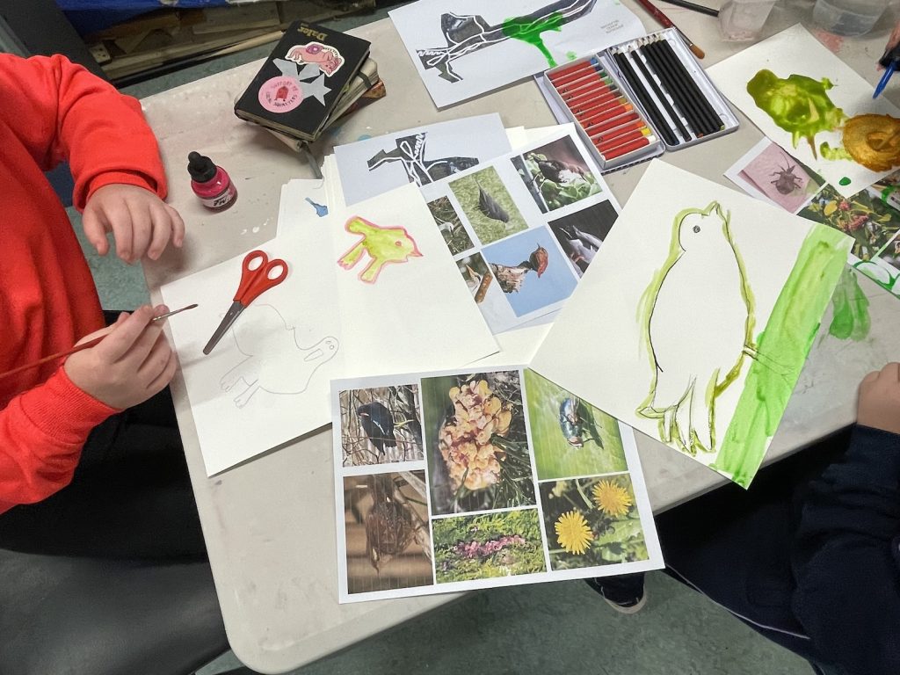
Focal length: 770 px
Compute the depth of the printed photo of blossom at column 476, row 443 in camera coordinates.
0.738 m
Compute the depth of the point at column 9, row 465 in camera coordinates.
0.754 m
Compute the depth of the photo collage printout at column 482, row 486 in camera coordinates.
0.722 m
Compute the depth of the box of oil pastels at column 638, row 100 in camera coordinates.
0.881 m
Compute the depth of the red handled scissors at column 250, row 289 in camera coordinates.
0.813 m
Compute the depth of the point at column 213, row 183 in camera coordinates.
0.837 m
